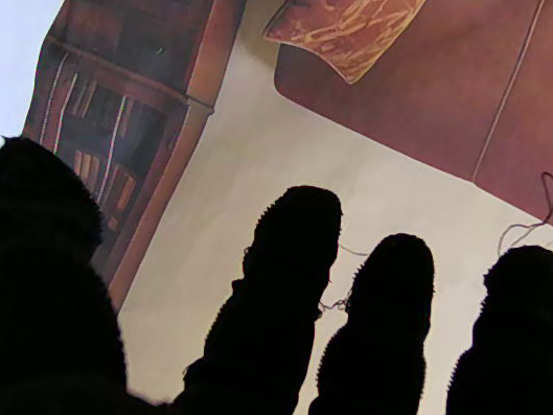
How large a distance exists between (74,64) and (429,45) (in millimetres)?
577

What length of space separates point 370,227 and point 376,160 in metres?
0.103

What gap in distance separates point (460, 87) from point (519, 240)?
222 mm

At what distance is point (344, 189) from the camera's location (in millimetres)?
919

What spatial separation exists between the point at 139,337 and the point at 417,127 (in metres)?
0.772

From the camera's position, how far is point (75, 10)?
930mm

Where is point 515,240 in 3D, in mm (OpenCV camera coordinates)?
(312, 43, 751)

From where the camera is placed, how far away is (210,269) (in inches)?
43.84

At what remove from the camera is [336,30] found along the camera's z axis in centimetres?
88.3

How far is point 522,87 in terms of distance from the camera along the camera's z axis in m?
0.736

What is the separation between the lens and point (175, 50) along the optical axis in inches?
36.51

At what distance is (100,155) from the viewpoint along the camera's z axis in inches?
39.19

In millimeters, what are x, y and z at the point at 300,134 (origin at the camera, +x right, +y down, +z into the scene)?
(41, -125, 973)

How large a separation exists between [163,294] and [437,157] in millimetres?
657

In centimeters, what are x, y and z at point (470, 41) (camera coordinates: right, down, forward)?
(26.2, -22.5, 77.8)

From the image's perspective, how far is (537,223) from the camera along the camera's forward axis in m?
0.731

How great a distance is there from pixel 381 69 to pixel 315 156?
176 mm

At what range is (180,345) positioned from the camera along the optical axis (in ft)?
3.820
